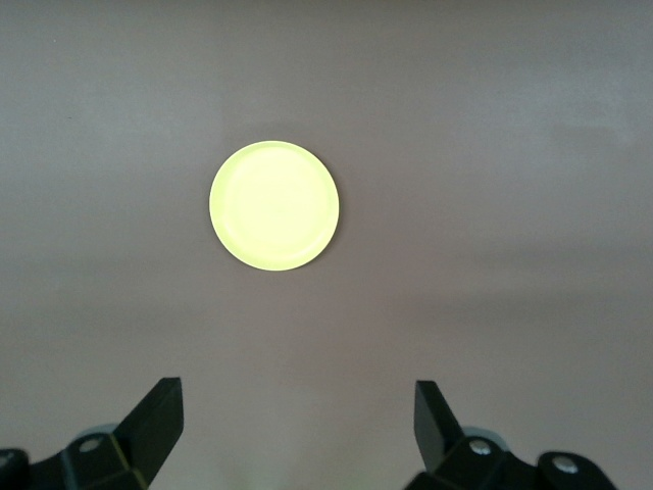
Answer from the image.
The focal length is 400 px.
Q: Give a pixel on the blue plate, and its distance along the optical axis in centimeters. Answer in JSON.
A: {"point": null, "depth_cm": null}
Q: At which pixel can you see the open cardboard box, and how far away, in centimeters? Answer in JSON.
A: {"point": null, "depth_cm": null}
